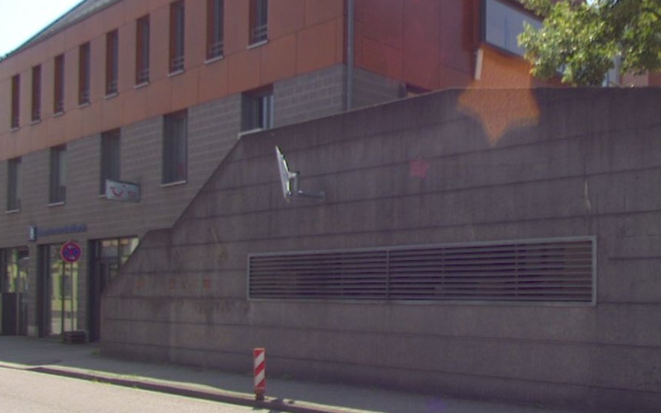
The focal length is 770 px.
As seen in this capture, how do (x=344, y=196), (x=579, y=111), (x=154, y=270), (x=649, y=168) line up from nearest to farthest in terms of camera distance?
(x=649, y=168) < (x=579, y=111) < (x=344, y=196) < (x=154, y=270)

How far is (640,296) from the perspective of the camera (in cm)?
853

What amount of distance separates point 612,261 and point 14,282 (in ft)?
78.8

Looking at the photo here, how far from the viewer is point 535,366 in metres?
9.47

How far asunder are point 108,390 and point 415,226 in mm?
5859

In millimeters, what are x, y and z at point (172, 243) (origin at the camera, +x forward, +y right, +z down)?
(16172, -3151, 754)

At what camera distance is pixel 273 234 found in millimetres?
13780

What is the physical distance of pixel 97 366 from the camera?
16328 millimetres

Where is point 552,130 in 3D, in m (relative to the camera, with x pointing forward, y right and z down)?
(9.59, 2.79, -0.94)

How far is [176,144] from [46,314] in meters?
8.98

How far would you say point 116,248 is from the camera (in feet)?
80.1

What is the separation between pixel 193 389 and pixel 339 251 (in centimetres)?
309

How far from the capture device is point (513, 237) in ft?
32.6

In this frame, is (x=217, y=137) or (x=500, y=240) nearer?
(x=500, y=240)

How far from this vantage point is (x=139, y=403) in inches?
443

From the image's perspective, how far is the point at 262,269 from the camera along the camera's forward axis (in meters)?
14.3

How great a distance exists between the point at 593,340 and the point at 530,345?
0.90 meters

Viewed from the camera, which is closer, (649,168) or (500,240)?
(649,168)

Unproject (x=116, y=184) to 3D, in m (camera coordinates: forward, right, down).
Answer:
(21.18, -5.53, -0.53)

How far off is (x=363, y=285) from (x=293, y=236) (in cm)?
143

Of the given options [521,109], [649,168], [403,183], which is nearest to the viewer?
[649,168]

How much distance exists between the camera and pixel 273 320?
534 inches

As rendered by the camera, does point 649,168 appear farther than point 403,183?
No
